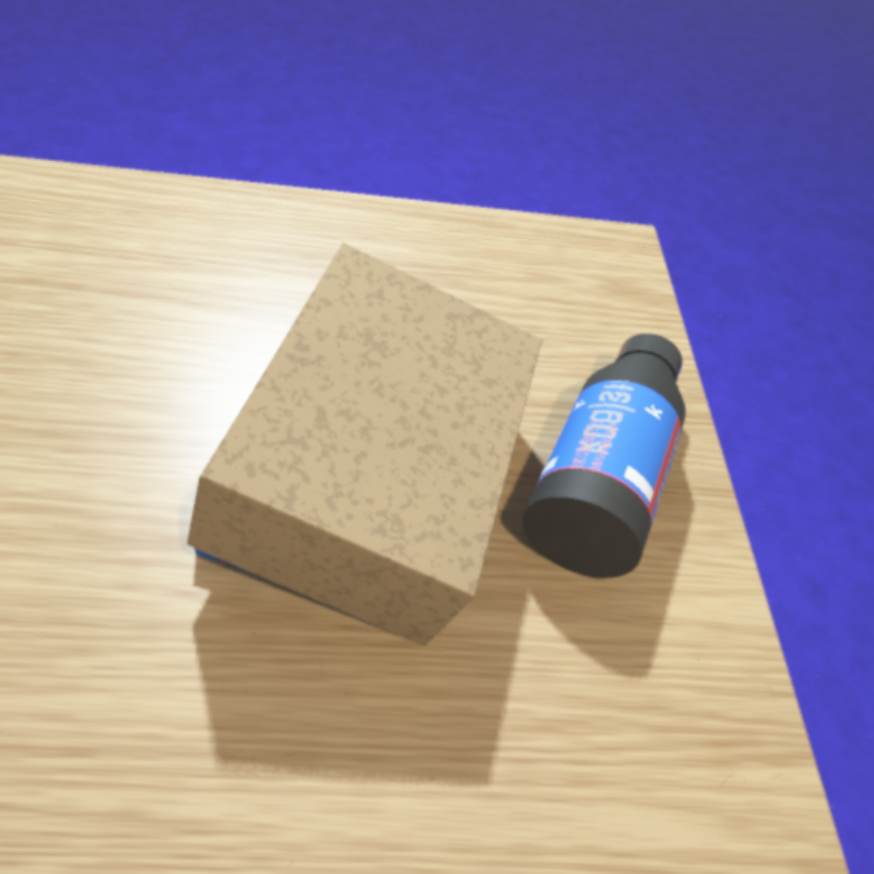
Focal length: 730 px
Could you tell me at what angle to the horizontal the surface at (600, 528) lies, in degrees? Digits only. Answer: 90
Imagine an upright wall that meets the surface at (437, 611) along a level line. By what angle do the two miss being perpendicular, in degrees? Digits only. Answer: 90
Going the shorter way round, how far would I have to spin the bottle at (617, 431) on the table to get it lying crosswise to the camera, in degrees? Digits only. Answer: 65
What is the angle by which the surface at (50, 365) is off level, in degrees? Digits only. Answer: 0
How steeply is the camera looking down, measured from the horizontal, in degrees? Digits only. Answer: 50
